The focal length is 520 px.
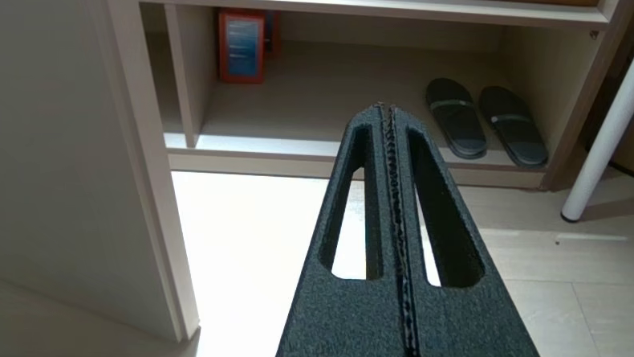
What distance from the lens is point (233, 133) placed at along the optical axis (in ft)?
3.842

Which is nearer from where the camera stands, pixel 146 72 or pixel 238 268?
pixel 146 72

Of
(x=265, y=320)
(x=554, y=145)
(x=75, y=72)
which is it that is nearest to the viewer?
(x=75, y=72)

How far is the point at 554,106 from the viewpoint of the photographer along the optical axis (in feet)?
3.552

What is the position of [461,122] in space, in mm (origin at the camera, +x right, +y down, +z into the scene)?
(331, -129, 1178)

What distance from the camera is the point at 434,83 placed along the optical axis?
1285mm

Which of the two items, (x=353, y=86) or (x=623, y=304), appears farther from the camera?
(x=353, y=86)

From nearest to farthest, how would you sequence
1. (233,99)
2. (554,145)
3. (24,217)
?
1. (24,217)
2. (554,145)
3. (233,99)

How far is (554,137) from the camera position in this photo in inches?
42.73

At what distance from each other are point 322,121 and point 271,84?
0.189 m

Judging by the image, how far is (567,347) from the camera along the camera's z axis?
0.878 metres

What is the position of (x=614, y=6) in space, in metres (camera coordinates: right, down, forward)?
(0.509, -0.295, 0.857)

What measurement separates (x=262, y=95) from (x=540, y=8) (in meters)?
0.659

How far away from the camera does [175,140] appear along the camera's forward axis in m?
1.154

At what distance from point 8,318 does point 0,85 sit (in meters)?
0.485

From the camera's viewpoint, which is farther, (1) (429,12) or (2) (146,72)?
(1) (429,12)

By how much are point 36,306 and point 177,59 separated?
0.503 m

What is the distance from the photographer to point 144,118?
22.68 inches

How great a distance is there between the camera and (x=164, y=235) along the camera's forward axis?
2.271 ft

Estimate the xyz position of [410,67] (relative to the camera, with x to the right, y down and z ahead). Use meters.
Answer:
(0.247, -0.296, 1.367)

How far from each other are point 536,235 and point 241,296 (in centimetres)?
59.6

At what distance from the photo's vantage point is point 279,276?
3.197 feet

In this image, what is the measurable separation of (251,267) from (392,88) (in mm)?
594
